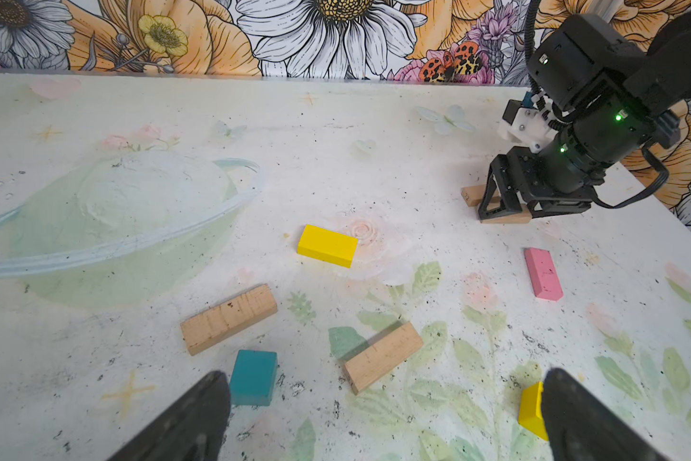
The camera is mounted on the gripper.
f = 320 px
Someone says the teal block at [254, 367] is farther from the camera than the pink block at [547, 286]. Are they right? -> No.
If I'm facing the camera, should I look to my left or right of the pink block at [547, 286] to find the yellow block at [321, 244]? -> Right.
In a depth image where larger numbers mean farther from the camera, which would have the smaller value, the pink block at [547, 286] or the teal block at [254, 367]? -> The teal block.
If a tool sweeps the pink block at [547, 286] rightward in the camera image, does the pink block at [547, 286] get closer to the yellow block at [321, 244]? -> No.
